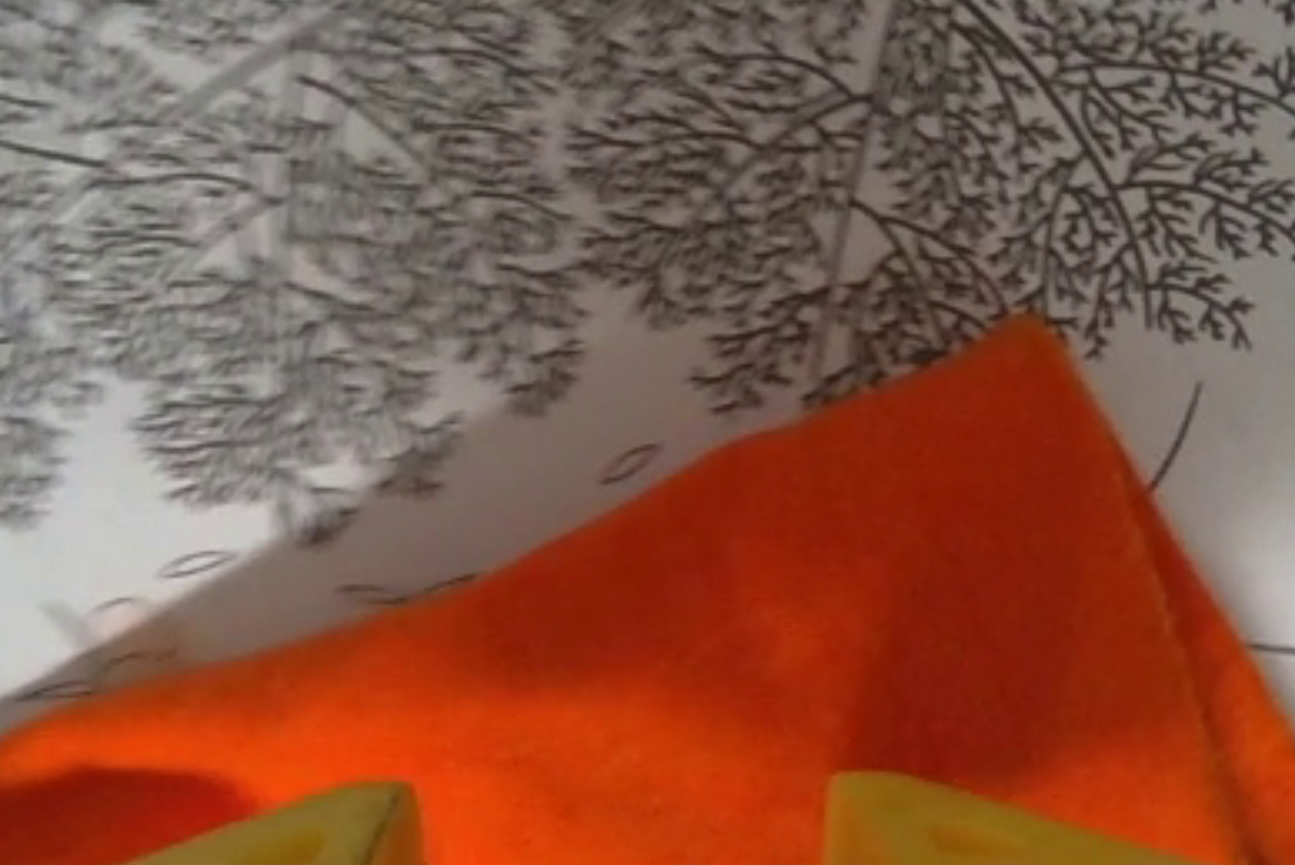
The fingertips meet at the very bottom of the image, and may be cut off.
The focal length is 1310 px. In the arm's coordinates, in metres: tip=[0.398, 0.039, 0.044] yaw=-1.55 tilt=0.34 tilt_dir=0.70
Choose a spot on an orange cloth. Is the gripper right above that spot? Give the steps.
Orange cloth: at (936, 582)
Going straight down, the gripper lands at: (664, 727)
Error right in the image ≈ 0.022 m
Error up in the image ≈ 0.013 m
Image right, in the arm's axes = (cos(yaw), sin(yaw)) = (cos(-1.55), sin(-1.55)) = (0.021, -1.000)
Image up, in the arm's axes = (-sin(yaw), cos(yaw)) = (1.000, 0.021)
Move = error right × image right + error up × image up = 0.022 × (0.021, -1.000) + 0.013 × (1.000, 0.021) = (0.013, -0.022) m
New position = tip + move = (0.398, 0.039) + (0.013, -0.022) = (0.411, 0.017) m
Distance to move = √(0.013² + (-0.022)²) = 0.026 m
Lined up (within 0.02 m)? 0.026 ≥ 0.02, so no
